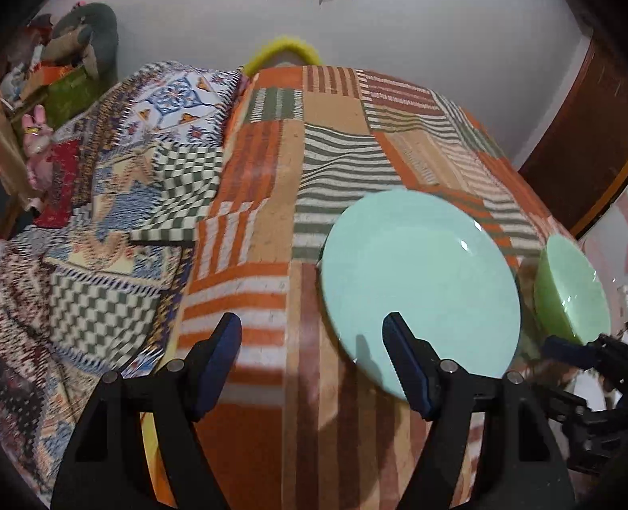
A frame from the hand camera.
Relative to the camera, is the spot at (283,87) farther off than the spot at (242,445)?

yes

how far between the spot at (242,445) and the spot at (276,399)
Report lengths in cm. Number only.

3.7

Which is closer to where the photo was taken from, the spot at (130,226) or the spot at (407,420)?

spot at (407,420)

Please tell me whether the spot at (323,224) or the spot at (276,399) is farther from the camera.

spot at (323,224)

